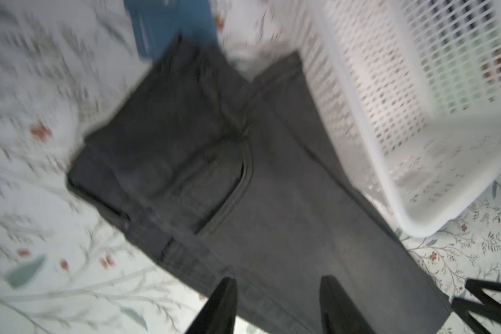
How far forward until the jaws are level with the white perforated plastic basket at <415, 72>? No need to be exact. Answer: 29cm
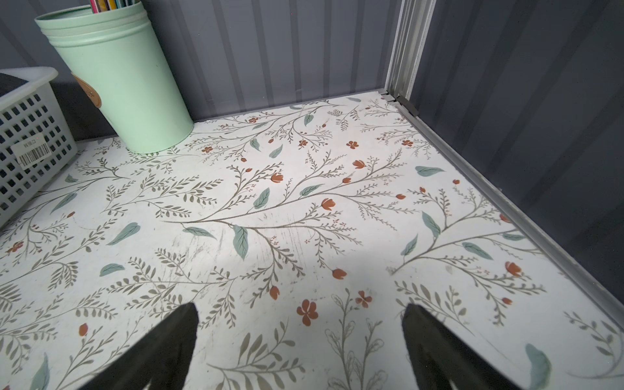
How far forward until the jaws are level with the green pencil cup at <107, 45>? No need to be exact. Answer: 22cm
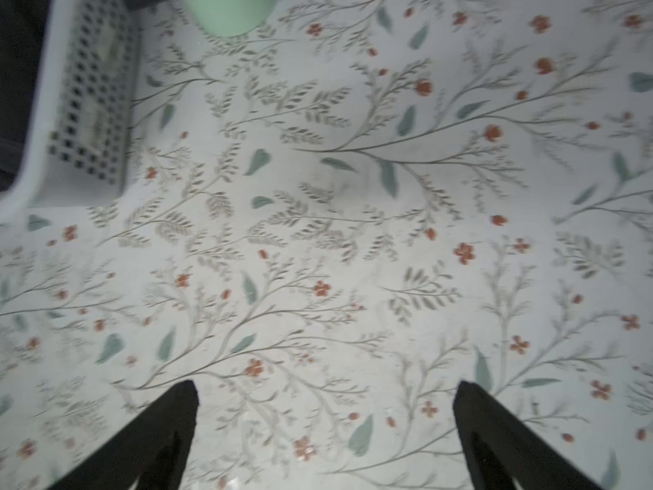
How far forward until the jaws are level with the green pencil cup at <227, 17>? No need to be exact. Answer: 29cm
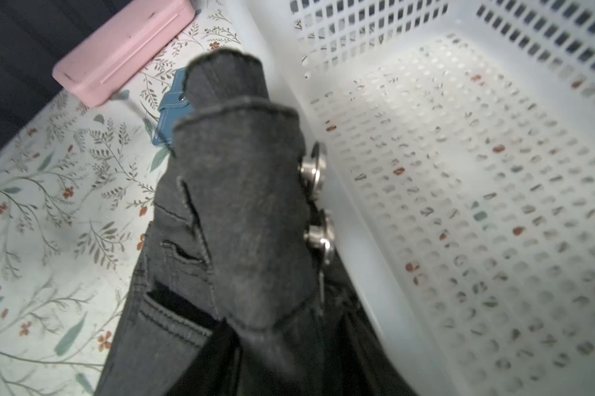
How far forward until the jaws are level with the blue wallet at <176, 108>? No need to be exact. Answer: 20cm
